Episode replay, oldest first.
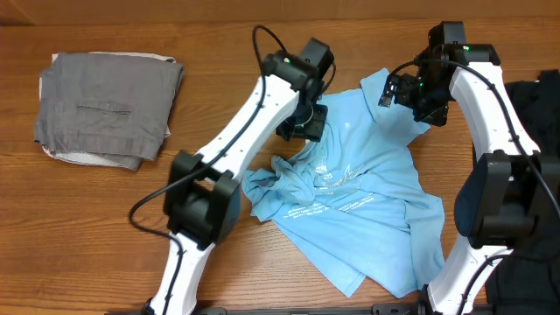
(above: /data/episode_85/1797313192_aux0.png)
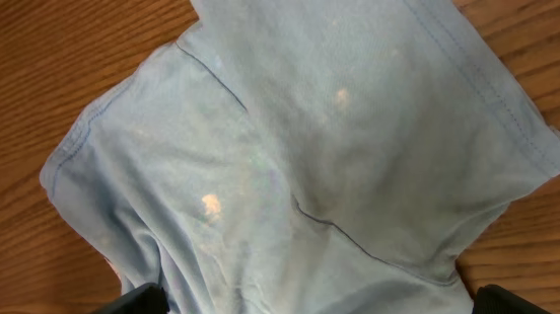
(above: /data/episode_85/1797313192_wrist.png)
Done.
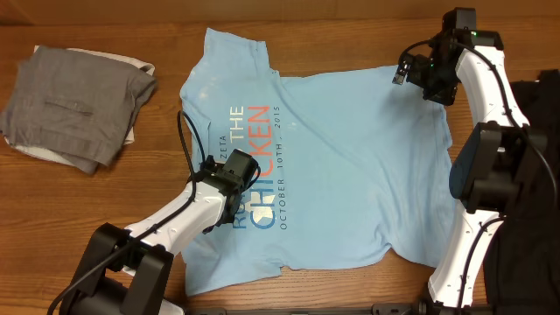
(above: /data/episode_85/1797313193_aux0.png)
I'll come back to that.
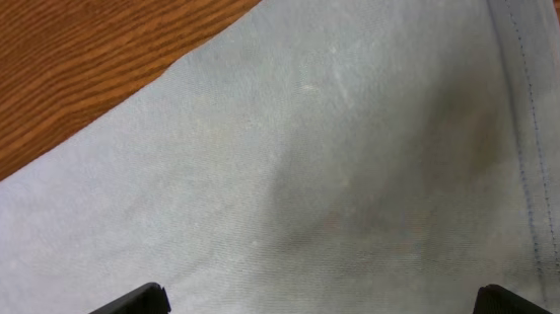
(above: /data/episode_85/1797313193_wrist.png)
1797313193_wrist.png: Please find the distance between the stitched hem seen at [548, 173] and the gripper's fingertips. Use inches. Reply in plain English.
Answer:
Roughly 3.9 in.
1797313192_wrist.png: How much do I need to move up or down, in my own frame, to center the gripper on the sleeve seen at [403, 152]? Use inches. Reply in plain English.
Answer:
Nudge it 0.5 in up.
